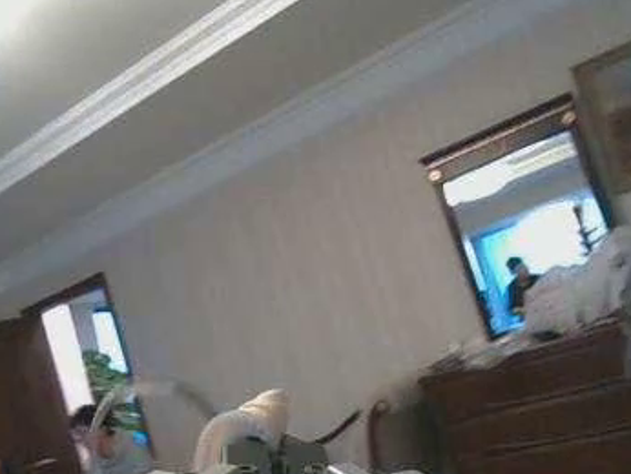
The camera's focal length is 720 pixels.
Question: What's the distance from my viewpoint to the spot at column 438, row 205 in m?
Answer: 3.73

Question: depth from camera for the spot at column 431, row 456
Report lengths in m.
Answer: 3.43

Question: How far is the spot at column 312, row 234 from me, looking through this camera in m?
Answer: 4.08

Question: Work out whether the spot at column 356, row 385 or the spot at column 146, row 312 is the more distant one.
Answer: spot at column 146, row 312

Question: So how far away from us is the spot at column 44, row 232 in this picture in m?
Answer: 4.83

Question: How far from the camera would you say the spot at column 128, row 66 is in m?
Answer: 3.26

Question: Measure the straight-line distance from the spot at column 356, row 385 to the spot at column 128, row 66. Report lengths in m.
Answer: 2.06

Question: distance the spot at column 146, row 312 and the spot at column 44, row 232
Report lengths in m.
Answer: 0.94

